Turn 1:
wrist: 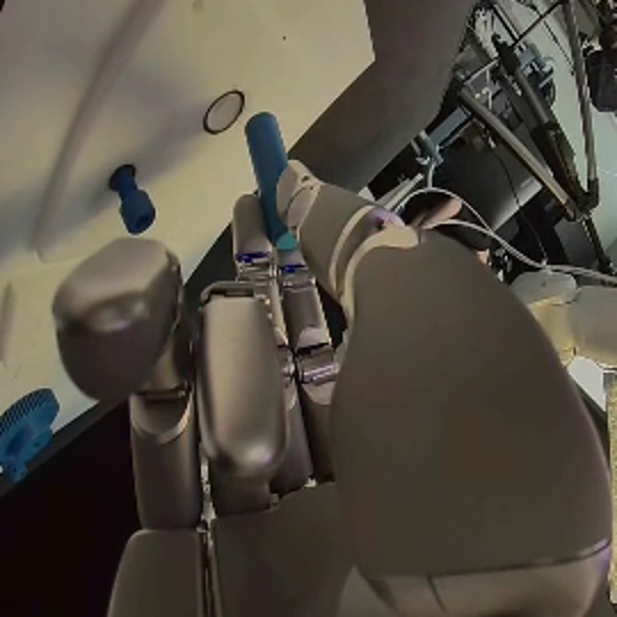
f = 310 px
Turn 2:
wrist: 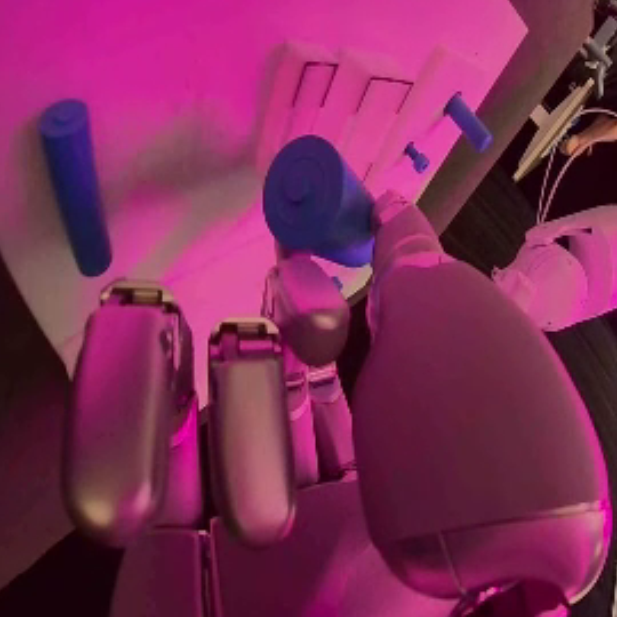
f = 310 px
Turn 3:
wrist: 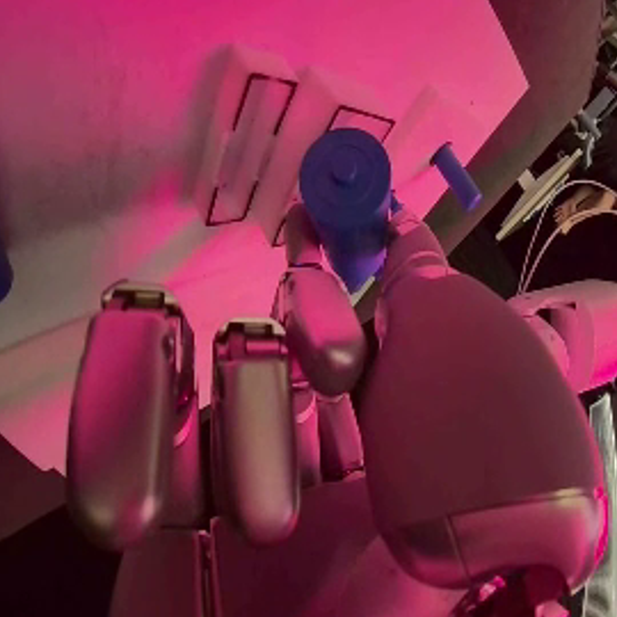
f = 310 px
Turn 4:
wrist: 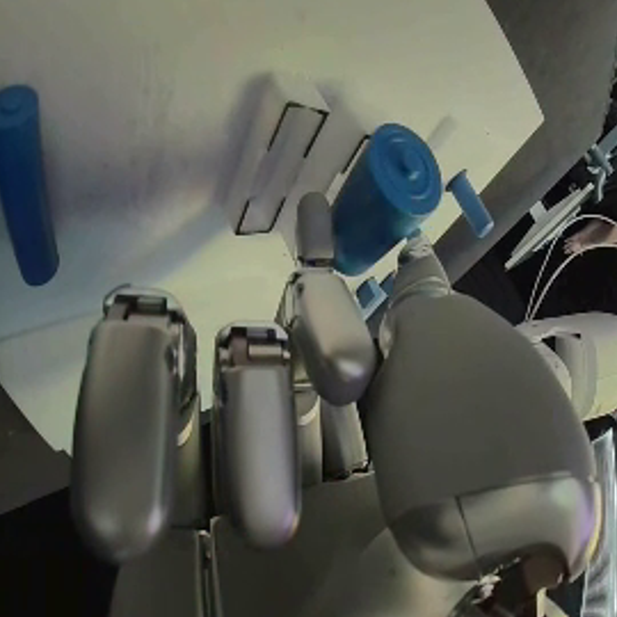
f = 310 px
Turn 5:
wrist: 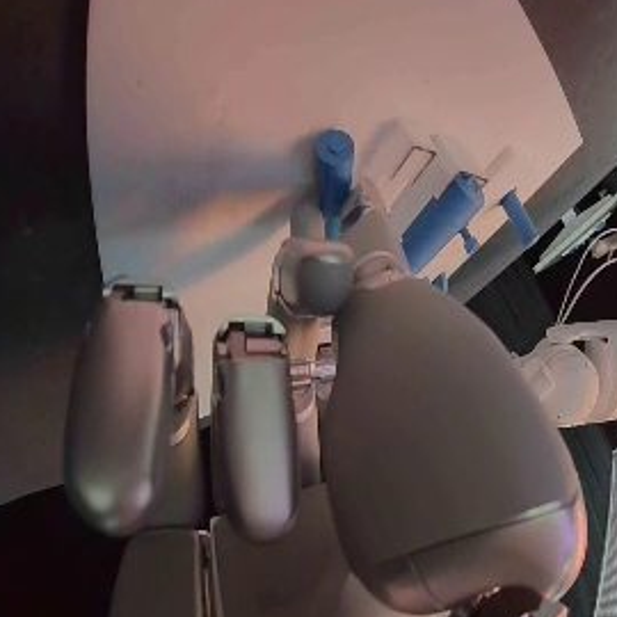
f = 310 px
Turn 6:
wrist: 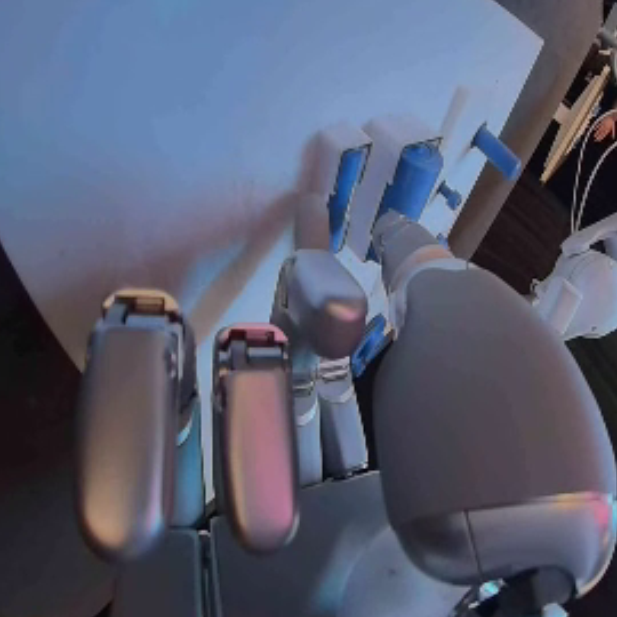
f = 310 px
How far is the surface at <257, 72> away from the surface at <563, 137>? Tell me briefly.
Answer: roughly 170.3 cm
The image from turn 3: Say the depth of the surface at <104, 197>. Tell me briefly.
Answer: 9.4 cm or so.
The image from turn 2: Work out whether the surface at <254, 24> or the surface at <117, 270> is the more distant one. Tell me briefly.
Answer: The more distant is the surface at <117, 270>.
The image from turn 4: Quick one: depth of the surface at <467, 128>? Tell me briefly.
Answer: Approximately 18.0 cm.
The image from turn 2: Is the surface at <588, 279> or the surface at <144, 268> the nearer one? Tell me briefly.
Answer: It looks like the surface at <144, 268> is nearer.
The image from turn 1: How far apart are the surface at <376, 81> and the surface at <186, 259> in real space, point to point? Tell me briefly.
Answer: 20.8 cm
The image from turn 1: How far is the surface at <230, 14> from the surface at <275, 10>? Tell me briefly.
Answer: Best guess: 2.4 cm.
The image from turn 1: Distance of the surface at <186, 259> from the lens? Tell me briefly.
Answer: Around 25.1 cm.
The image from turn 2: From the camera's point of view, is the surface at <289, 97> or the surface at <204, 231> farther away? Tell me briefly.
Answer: My answer is the surface at <204, 231>.
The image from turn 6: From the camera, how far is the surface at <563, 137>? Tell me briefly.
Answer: Roughly 106.9 cm from the viewpoint.
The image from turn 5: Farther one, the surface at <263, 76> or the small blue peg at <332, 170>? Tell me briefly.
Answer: The small blue peg at <332, 170>, by depth.
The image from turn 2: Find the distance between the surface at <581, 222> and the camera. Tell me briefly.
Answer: Looks like 26.8 cm.
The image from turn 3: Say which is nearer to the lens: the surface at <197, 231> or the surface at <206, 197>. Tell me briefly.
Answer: The closer one is the surface at <206, 197>.
